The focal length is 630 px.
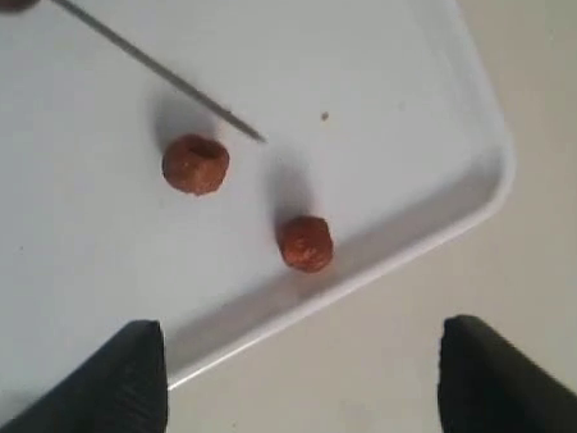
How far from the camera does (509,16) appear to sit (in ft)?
0.955

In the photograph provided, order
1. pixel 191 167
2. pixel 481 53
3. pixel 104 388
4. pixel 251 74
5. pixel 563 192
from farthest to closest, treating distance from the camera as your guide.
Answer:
pixel 563 192 > pixel 481 53 > pixel 251 74 > pixel 191 167 > pixel 104 388

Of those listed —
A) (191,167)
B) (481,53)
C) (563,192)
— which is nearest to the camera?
(191,167)

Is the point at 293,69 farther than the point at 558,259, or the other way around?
the point at 558,259

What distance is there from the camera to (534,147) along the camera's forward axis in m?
0.307

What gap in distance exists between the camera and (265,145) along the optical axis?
0.271 metres

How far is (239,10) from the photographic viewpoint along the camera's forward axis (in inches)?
10.25

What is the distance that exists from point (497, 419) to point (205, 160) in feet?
0.563

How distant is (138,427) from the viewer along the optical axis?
0.103 meters

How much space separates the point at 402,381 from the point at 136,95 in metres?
0.182

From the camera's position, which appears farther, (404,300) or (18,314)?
(404,300)

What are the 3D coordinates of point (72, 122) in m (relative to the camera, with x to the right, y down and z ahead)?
(-0.086, -0.038, 0.252)

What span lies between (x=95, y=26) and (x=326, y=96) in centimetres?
9.9

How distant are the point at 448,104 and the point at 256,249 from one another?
0.362 feet

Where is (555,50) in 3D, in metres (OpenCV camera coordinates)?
(0.128, -0.079, 0.299)

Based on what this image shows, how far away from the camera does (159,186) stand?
0.263 meters

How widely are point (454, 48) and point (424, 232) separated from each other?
8.6cm

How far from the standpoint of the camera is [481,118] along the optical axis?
293mm

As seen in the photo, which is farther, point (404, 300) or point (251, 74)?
point (404, 300)

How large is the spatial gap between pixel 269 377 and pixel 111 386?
20.6cm

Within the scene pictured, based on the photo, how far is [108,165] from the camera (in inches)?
10.13

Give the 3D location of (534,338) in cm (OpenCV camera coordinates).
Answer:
(12.5, 6.2, 32.4)

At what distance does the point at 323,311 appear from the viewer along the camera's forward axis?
0.959ft
